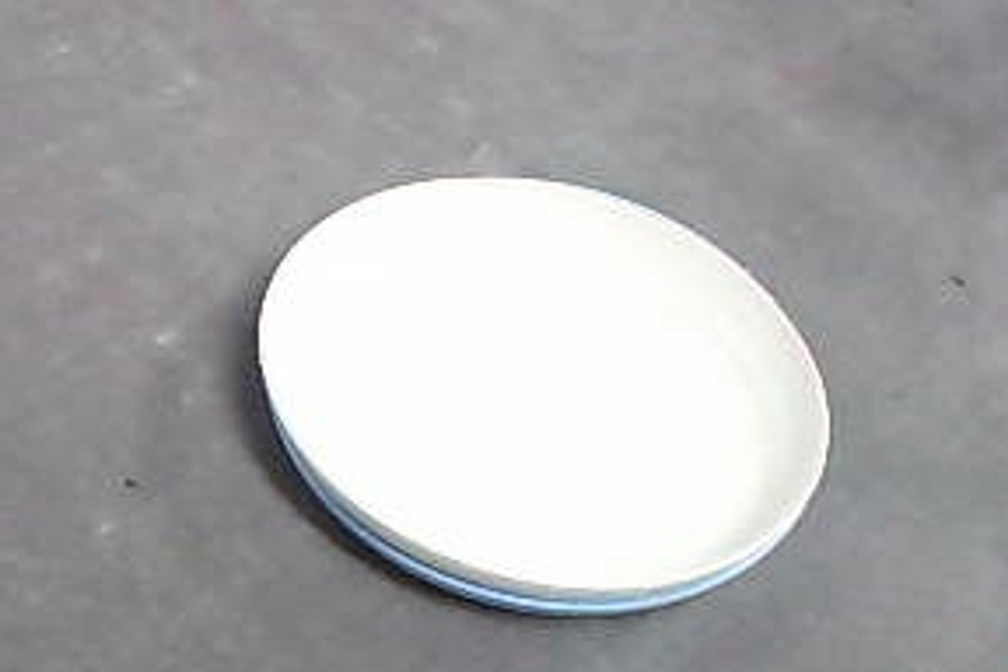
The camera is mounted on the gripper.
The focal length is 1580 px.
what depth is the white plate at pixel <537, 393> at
58 cm
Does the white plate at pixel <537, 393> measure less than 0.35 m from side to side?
Yes
